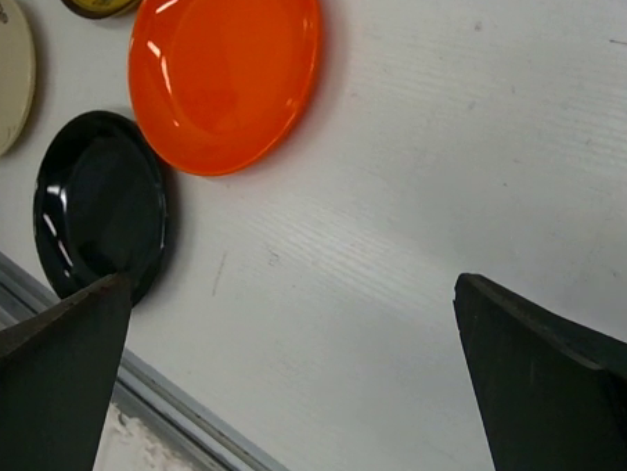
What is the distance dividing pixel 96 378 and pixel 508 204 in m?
0.20

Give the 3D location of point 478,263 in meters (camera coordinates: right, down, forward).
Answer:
(0.078, 0.013, 0.263)

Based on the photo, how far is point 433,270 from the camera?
0.27 meters

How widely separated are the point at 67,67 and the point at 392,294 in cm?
31.6

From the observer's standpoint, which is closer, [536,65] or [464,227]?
[536,65]

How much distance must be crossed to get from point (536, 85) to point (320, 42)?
0.11 m

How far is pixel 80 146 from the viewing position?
39.5 cm

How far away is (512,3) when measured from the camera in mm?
248

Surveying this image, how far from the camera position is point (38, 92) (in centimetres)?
43.9

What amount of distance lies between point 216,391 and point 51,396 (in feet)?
0.85

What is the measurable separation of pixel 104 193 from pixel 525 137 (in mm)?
288

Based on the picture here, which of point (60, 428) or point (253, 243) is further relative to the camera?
point (253, 243)

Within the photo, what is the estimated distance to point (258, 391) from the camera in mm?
335

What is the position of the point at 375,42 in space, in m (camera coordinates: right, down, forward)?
(0.033, -0.102, 0.283)

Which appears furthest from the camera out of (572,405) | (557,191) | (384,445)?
(384,445)

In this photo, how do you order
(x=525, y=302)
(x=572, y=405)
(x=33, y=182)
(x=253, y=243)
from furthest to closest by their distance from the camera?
(x=33, y=182) → (x=253, y=243) → (x=525, y=302) → (x=572, y=405)

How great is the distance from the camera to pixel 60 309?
113mm

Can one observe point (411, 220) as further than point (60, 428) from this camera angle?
Yes

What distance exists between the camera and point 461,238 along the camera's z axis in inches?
10.48

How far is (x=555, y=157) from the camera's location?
0.24m

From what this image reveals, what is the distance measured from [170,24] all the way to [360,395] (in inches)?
10.20

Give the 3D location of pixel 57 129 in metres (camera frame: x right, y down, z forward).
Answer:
(-0.206, -0.085, 0.426)

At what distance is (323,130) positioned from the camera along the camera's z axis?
0.991ft
